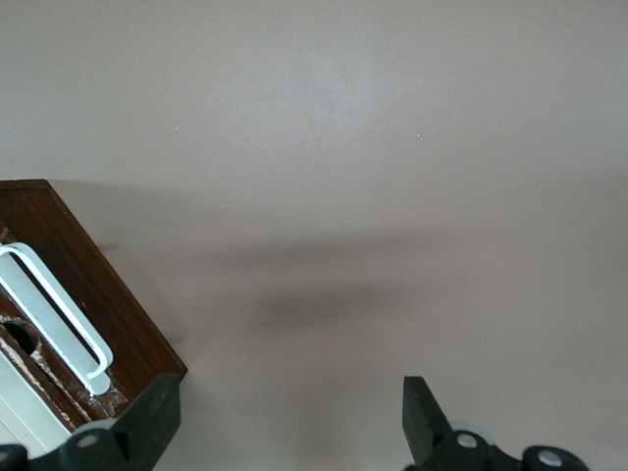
how far is point (x=393, y=235) from the handle located at (x=51, y=306) in real life
Roughly is fine. Say it as you would aloud. Answer: Seventeen inches.
how far is point (x=303, y=235) from point (x=468, y=220) in real life
Roughly is fine. Say it as you would aloud. Answer: Ten inches.
how far is point (x=480, y=319) from point (x=195, y=434) in real life
Roughly is fine. Say it as you would aloud. Answer: Twenty inches.
how far is point (x=136, y=268) from point (x=612, y=369) in real life
Roughly is fine. Say it as you would aloud. Answer: Thirty-one inches.
